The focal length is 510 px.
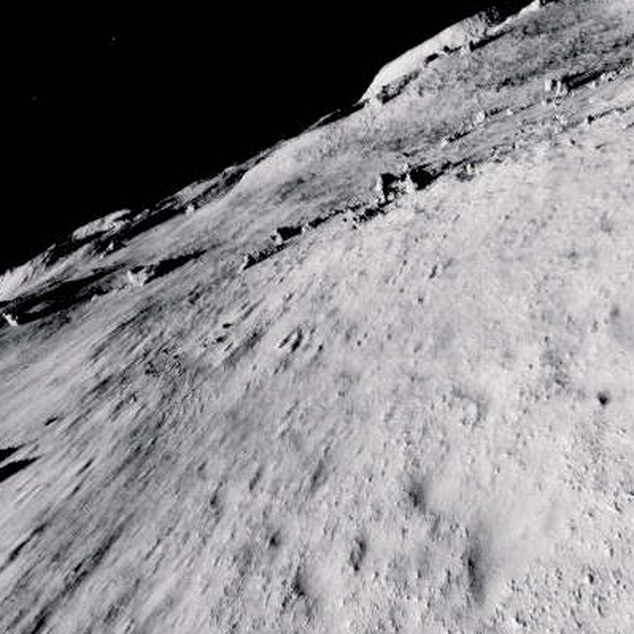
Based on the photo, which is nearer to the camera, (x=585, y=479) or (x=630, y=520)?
(x=630, y=520)

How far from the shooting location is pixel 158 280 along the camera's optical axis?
7048cm

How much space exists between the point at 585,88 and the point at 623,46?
72.4ft

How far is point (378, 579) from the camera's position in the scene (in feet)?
22.3

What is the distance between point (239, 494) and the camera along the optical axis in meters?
10.9

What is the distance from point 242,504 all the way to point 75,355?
40739 millimetres

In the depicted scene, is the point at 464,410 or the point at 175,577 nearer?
the point at 464,410

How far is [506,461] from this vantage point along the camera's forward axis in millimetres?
7059

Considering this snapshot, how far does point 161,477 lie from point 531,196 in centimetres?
1334

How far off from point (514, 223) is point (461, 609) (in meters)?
11.1

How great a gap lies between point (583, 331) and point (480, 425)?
7.76 ft

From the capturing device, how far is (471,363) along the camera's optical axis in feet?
31.9

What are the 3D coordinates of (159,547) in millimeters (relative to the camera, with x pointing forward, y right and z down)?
(11029, -3236, 4816)

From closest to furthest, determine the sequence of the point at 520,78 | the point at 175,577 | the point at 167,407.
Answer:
1. the point at 175,577
2. the point at 167,407
3. the point at 520,78

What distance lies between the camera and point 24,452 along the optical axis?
25577 mm

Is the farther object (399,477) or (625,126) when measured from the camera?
(625,126)

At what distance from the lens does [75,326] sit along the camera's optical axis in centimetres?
6677

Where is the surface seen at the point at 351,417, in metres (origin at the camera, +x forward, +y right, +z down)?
(10.83, 0.78, 2.13)

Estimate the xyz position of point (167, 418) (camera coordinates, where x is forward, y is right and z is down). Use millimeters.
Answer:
(18032, -5043, 3485)

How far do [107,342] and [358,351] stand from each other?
36.2 meters

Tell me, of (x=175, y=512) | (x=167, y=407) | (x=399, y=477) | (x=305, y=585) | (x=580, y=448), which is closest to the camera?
(x=580, y=448)

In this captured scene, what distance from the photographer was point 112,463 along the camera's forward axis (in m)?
17.1

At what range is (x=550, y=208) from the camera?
13227mm
